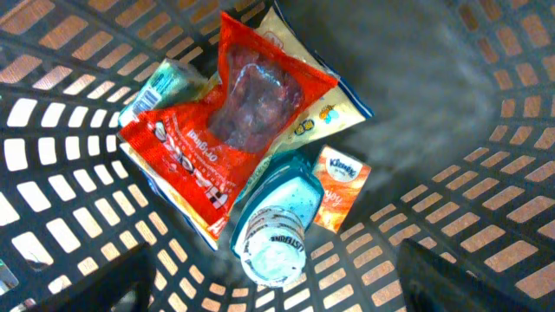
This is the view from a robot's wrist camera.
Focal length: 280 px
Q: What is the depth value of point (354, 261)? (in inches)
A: 9.6 in
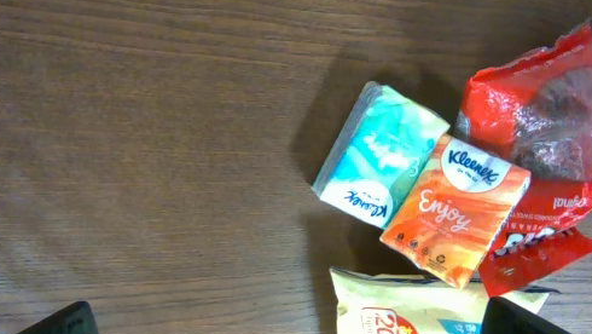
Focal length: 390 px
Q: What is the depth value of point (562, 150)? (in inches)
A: 9.2 in
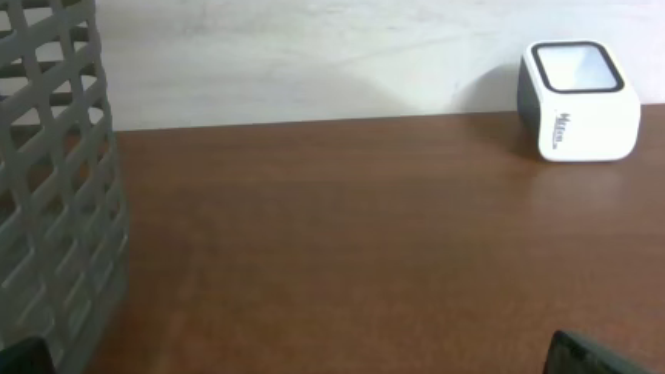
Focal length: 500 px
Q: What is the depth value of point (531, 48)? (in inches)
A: 21.4 in
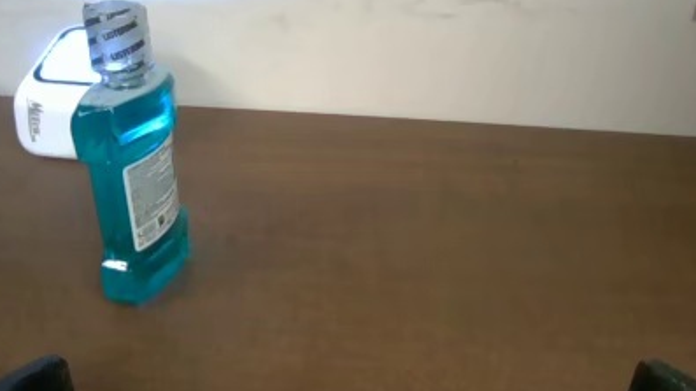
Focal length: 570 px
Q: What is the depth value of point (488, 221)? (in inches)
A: 18.1 in
